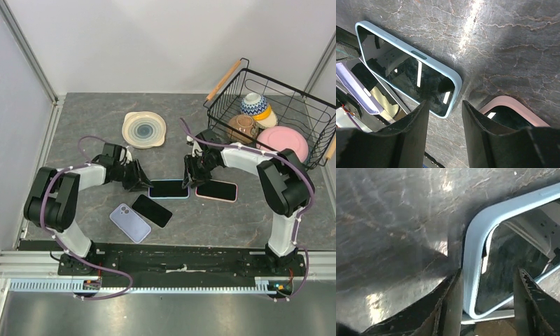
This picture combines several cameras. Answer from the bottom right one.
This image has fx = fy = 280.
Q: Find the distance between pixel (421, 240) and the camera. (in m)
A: 0.128 meters
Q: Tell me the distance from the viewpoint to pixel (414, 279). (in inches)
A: 5.4 inches
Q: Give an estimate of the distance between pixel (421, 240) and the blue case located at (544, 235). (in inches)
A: 3.4 inches
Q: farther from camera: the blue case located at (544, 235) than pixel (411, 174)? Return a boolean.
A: True
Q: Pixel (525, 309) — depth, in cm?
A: 9.2 centimeters
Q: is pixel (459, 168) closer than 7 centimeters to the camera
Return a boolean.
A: False
